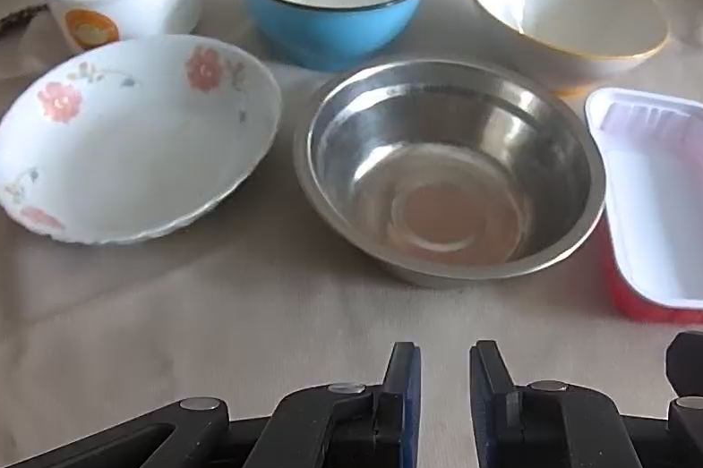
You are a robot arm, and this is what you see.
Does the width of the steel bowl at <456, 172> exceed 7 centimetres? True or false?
true

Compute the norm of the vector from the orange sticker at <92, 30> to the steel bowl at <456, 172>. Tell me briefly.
Roughly 27.7 centimetres in a straight line.

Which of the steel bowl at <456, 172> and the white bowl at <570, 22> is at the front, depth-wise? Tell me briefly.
The steel bowl is in front.

